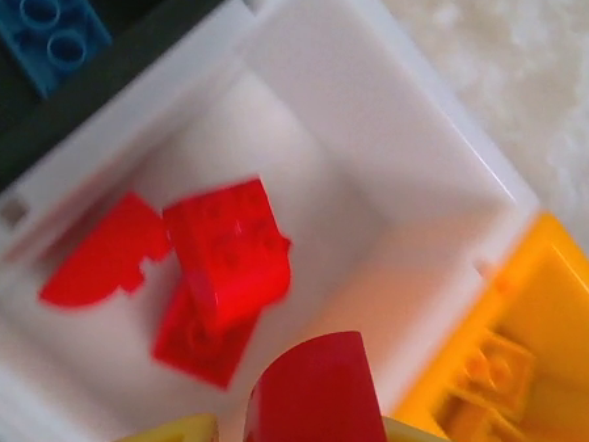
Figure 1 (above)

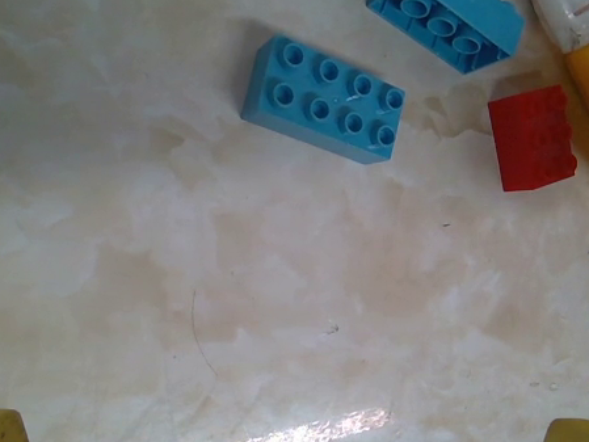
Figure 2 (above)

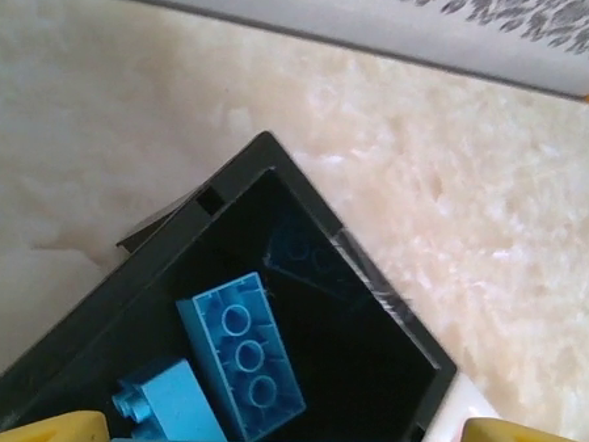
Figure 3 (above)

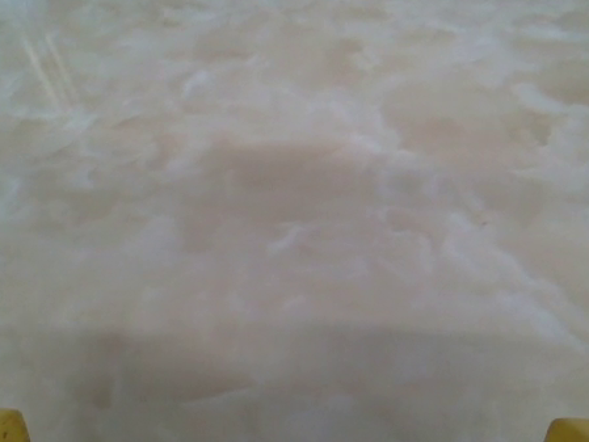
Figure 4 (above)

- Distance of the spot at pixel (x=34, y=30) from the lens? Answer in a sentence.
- The photo places the spot at pixel (x=34, y=30) at a depth of 28.6 centimetres.
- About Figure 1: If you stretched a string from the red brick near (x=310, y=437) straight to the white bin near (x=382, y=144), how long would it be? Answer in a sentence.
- The red brick near (x=310, y=437) and the white bin near (x=382, y=144) are 16.2 centimetres apart.
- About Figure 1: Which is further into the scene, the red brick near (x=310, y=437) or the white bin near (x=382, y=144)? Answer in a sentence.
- Checking the red brick near (x=310, y=437) against the white bin near (x=382, y=144), the farther from the camera turns out to be the white bin.
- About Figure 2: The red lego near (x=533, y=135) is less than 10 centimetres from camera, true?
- no
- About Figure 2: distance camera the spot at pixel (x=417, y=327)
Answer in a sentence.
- The camera's distance to the spot at pixel (x=417, y=327) comes out to 25.5 centimetres.
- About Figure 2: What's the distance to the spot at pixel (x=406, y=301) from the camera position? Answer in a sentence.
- Looking through the camera, the spot at pixel (x=406, y=301) is about 25.2 centimetres away.
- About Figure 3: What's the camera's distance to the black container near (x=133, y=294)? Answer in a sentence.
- The black container near (x=133, y=294) is at a depth of 13.8 centimetres.
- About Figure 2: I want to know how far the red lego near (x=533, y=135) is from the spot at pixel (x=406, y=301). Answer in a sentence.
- From the red lego near (x=533, y=135) to the spot at pixel (x=406, y=301) it is 10.3 centimetres.
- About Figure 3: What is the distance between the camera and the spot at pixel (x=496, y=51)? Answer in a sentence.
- The z-distance from the camera to the spot at pixel (x=496, y=51) is 38.1 centimetres.
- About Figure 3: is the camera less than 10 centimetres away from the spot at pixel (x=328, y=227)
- no
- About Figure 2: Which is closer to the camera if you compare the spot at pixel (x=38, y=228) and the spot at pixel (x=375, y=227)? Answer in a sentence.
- Between the spot at pixel (x=38, y=228) and the spot at pixel (x=375, y=227), the one more in the foreground is the spot at pixel (x=38, y=228).
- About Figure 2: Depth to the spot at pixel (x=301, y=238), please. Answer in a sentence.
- The camera is separated from the spot at pixel (x=301, y=238) by 22.8 centimetres.
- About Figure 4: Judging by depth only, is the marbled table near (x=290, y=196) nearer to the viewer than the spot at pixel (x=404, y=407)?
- no
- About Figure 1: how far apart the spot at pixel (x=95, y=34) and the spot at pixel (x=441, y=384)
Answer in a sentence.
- Between the spot at pixel (x=95, y=34) and the spot at pixel (x=441, y=384), the distance is 17.2 centimetres.
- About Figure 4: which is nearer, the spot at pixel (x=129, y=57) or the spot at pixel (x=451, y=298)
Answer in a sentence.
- Between the spot at pixel (x=129, y=57) and the spot at pixel (x=451, y=298), the one more in the foreground is the spot at pixel (x=451, y=298).
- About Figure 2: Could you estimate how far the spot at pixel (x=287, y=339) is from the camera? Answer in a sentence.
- The camera is separated from the spot at pixel (x=287, y=339) by 22.5 centimetres.
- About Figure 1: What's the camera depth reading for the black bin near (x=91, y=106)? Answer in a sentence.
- The camera is separated from the black bin near (x=91, y=106) by 13.4 centimetres.
